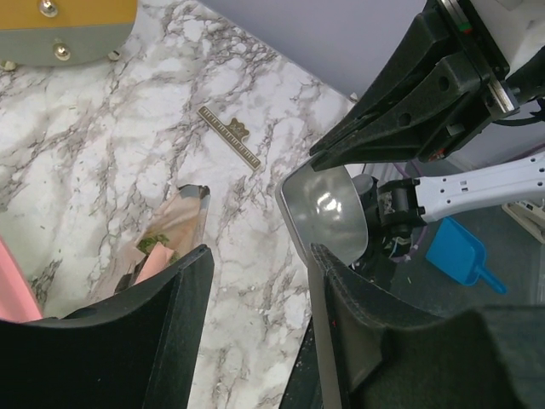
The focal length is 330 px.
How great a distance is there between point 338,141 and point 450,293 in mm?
573

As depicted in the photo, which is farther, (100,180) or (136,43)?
(136,43)

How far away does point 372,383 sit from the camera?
0.061 m

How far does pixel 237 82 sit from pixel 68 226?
393 mm

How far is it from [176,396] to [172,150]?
51.5 cm

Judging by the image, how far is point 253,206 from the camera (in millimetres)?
583

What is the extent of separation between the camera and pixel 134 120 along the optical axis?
0.554 meters

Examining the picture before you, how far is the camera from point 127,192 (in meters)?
0.516

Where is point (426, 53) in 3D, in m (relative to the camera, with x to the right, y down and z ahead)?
(0.083, -0.086, 0.182)

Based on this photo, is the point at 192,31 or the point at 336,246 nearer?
the point at 336,246

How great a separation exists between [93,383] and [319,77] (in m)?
0.791

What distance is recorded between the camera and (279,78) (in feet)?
2.268

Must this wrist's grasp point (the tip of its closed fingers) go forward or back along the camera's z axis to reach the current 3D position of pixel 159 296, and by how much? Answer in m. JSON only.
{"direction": "back", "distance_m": 0.063}

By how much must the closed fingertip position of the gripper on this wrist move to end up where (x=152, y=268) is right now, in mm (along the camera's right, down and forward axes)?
(-75, 21, 73)

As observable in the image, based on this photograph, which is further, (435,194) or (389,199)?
(389,199)

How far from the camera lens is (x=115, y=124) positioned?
541mm

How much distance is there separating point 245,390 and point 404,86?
1.517ft

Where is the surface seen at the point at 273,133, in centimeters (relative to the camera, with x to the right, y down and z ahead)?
(-0.4, -14.6, 64.4)

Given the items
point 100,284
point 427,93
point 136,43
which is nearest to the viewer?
point 427,93

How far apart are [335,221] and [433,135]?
9.2 cm

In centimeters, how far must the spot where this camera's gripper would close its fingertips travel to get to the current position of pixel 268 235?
42.8

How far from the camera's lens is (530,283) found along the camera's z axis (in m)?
0.760

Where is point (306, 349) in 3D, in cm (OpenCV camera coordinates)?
(5.1, 22.8, 54.0)

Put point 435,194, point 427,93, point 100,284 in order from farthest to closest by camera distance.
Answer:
point 435,194 > point 100,284 > point 427,93

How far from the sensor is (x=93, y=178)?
1.653 feet

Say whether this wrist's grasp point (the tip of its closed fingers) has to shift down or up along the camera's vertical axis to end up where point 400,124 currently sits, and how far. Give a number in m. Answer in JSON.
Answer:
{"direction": "up", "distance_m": 0.071}

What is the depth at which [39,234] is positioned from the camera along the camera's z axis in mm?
457
